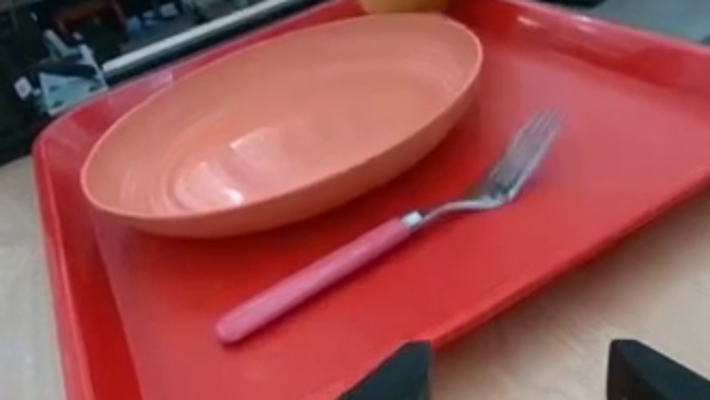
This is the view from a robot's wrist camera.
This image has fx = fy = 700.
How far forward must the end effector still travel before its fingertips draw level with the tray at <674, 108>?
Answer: Estimated 283 millimeters.
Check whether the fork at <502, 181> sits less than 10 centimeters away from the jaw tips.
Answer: No.
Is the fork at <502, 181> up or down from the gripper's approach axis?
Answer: Go down.
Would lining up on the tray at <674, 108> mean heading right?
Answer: Yes.
